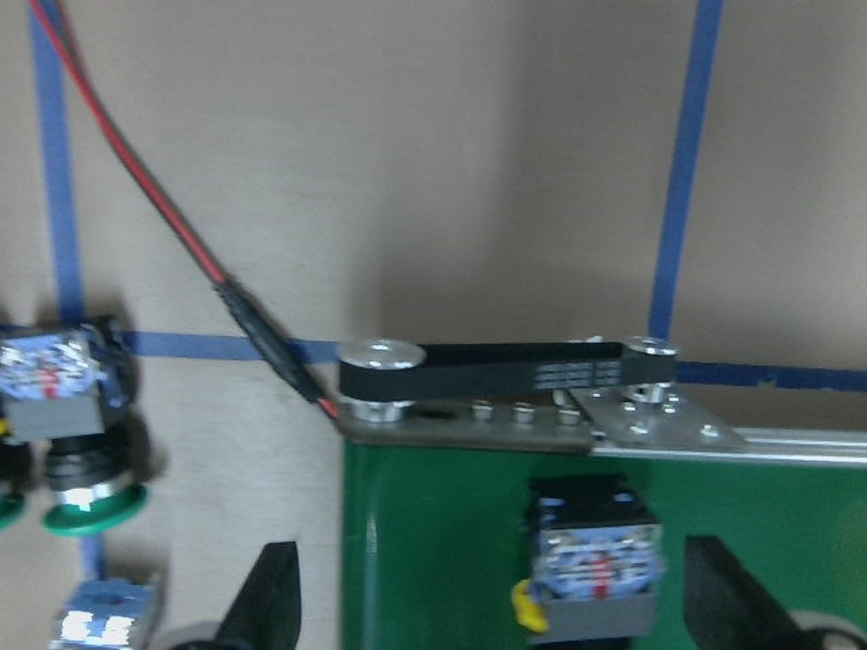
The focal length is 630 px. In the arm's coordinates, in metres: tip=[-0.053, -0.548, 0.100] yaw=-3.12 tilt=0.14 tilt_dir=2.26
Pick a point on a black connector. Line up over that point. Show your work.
Black connector: pixel (272, 345)
Spot straight below the gripper: (465, 478)
Gap right in the picture: about -0.068 m
Gap up in the picture: about 0.029 m
Picture right, in the arm's axes = (cos(yaw), sin(yaw)) = (cos(-3.12), sin(-3.12)) = (-1.000, -0.022)
Picture up, in the arm's axes = (-sin(yaw), cos(yaw)) = (0.022, -1.000)
Move = gap right * picture right + gap up * picture up = -0.068 * (-1.000, -0.022) + 0.029 * (0.022, -1.000) = (0.069, -0.028) m
Target = tip + move = (-0.053, -0.548) + (0.069, -0.028) = (0.016, -0.576) m
Distance to move = sqrt(0.069^2 + (-0.028)^2) = 0.074 m
Lined up to begin with (within 0.02 m)? 0.074 >= 0.02, so no
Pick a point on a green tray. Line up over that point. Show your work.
Green tray: pixel (435, 551)
Spot straight below the gripper: (465, 478)
Gap right in the picture: about -0.010 m
Gap up in the picture: about -0.026 m
Picture right, in the arm's axes = (cos(yaw), sin(yaw)) = (cos(-3.12), sin(-3.12)) = (-1.000, -0.022)
Picture up, in the arm's axes = (-sin(yaw), cos(yaw)) = (0.022, -1.000)
Move = gap right * picture right + gap up * picture up = -0.010 * (-1.000, -0.022) + (-0.026) * (0.022, -1.000) = (0.009, 0.026) m
Target = tip + move = (-0.053, -0.548) + (0.009, 0.026) = (-0.044, -0.522) m
Distance to move = sqrt(0.009^2 + 0.026^2) = 0.028 m
Lined up to begin with (within 0.02 m)? 0.028 >= 0.02, so no
